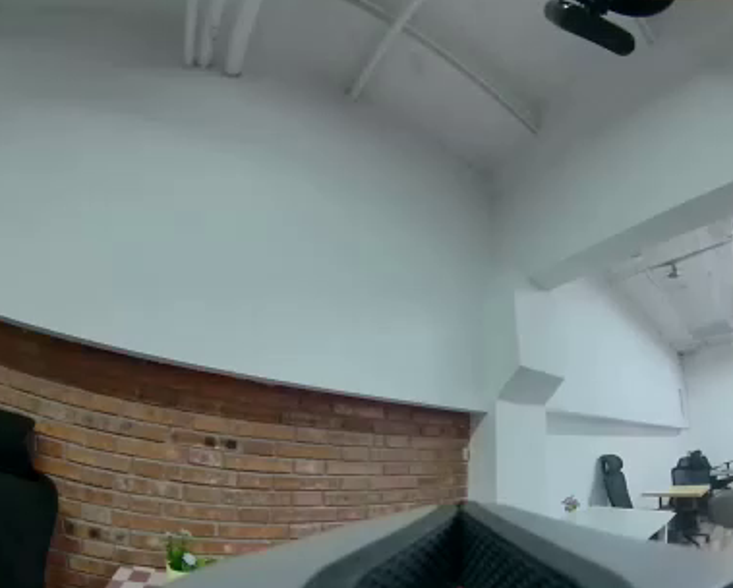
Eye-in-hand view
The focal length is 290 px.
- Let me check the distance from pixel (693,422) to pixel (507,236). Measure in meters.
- approx 5.563 meters
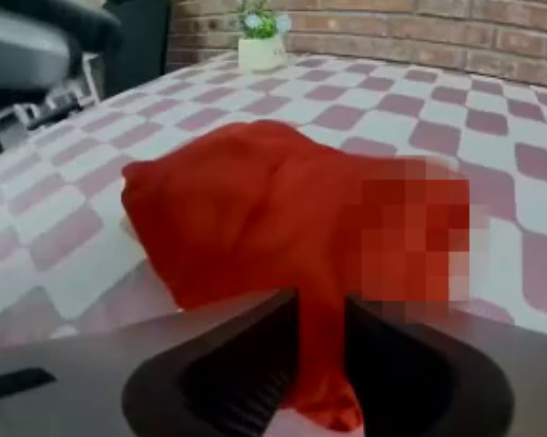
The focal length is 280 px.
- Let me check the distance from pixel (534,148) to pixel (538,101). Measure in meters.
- approx 0.213 meters
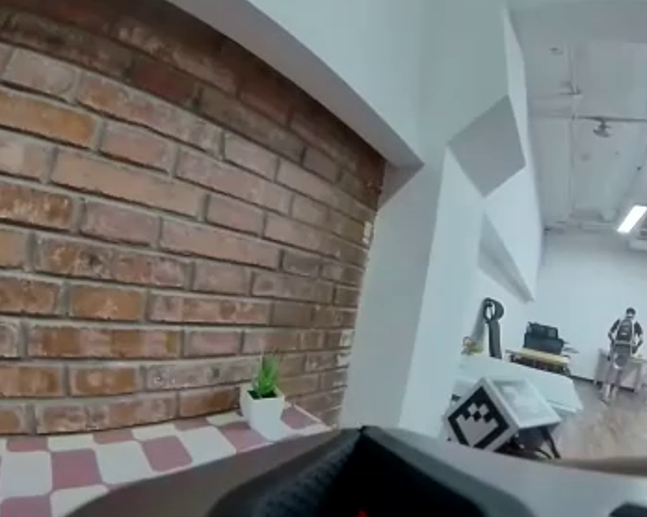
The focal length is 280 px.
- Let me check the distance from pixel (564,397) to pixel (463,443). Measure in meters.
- approx 1.141 meters
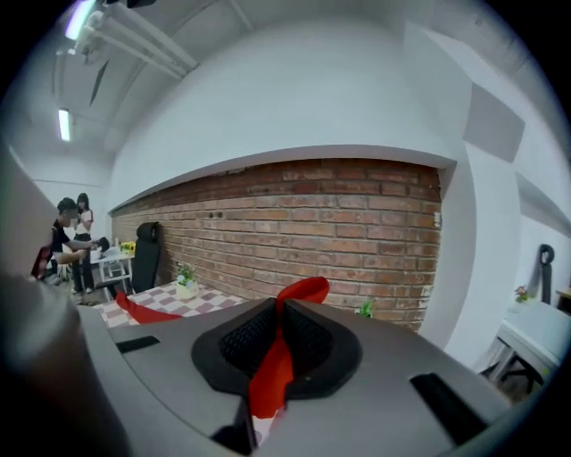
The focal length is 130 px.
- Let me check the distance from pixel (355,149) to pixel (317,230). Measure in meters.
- approx 0.336 meters
